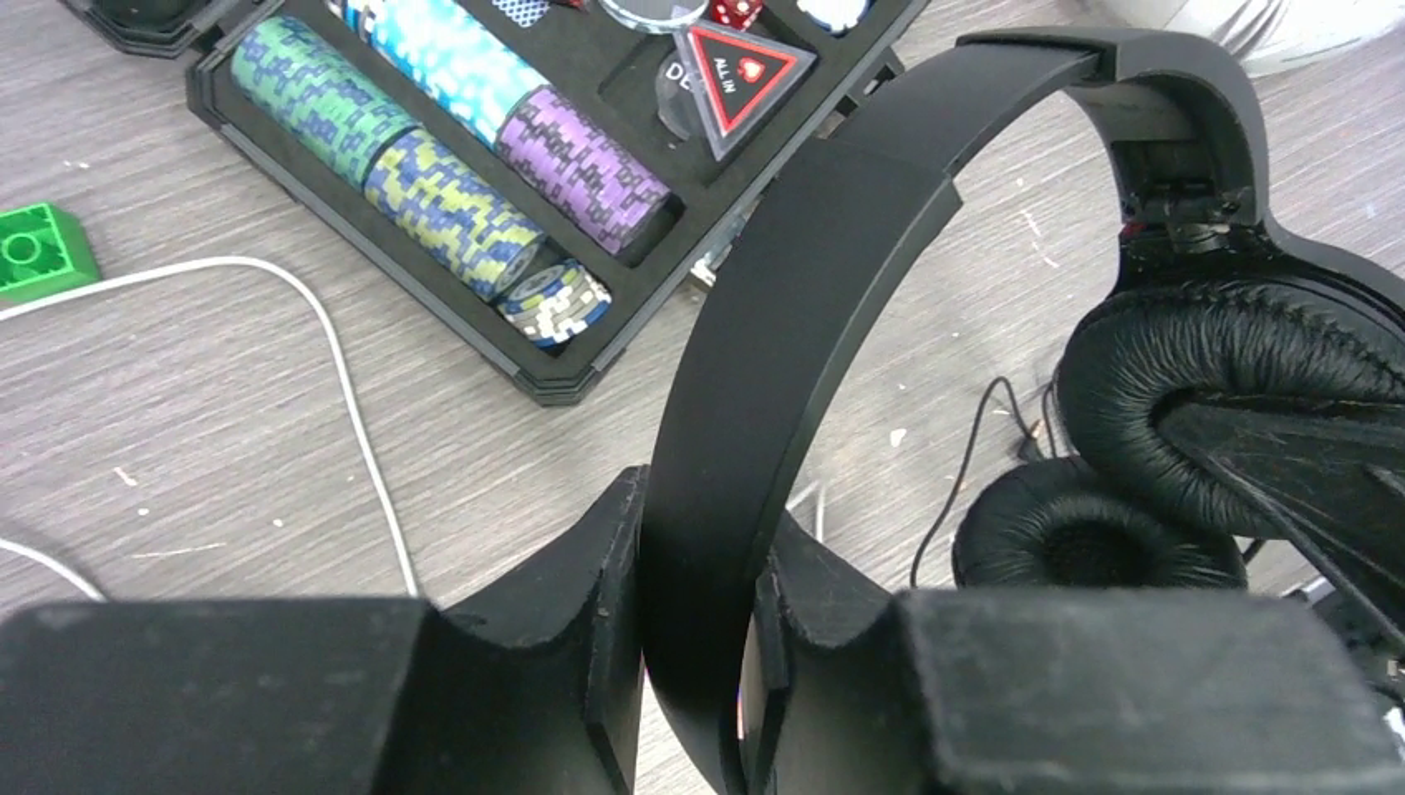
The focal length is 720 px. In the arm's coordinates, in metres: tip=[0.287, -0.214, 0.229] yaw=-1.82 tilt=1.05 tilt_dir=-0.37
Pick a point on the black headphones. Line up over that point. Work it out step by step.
Black headphones: at (1251, 315)
Going straight down, the gripper lands at: (690, 487)
Error right in the image: about 0.102 m
Error up in the image: about 0.031 m
Image right, in the arm's axes = (cos(yaw), sin(yaw)) = (cos(-1.82), sin(-1.82)) = (-0.247, -0.969)
Image up, in the arm's axes = (-sin(yaw), cos(yaw)) = (0.969, -0.247)
Move = error right * image right + error up * image up = 0.102 * (-0.247, -0.969) + 0.031 * (0.969, -0.247) = (0.005, -0.106) m
New position = tip + move = (0.287, -0.214) + (0.005, -0.106) = (0.292, -0.320) m
Length of the move = sqrt(0.005^2 + (-0.106)^2) = 0.106 m
Already lined up (within 0.02 m)? 0.106 >= 0.02, so no
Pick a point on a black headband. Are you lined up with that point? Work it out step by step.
Black headband: at (1163, 91)
Going straight down, the gripper lands at: (690, 487)
Error right in the image: about 0.066 m
Error up in the image: about 0.061 m
Image right, in the arm's axes = (cos(yaw), sin(yaw)) = (cos(-1.82), sin(-1.82)) = (-0.247, -0.969)
Image up, in the arm's axes = (-sin(yaw), cos(yaw)) = (0.969, -0.247)
Move = error right * image right + error up * image up = 0.066 * (-0.247, -0.969) + 0.061 * (0.969, -0.247) = (0.043, -0.079) m
New position = tip + move = (0.287, -0.214) + (0.043, -0.079) = (0.330, -0.293) m
Length of the move = sqrt(0.043^2 + (-0.079)^2) = 0.090 m
Lined up (within 0.02 m)? 0.090 >= 0.02, so no
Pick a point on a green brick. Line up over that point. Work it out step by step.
Green brick: at (45, 255)
Going straight down, the gripper lands at: (690, 487)
Error right in the image: about -0.245 m
Error up in the image: about 0.105 m
Image right, in the arm's axes = (cos(yaw), sin(yaw)) = (cos(-1.82), sin(-1.82)) = (-0.247, -0.969)
Image up, in the arm's axes = (-sin(yaw), cos(yaw)) = (0.969, -0.247)
Move = error right * image right + error up * image up = -0.245 * (-0.247, -0.969) + 0.105 * (0.969, -0.247) = (0.162, 0.211) m
New position = tip + move = (0.287, -0.214) + (0.162, 0.211) = (0.449, -0.003) m
Length of the move = sqrt(0.162^2 + 0.211^2) = 0.266 m
Already lined up (within 0.02 m)? 0.266 >= 0.02, so no
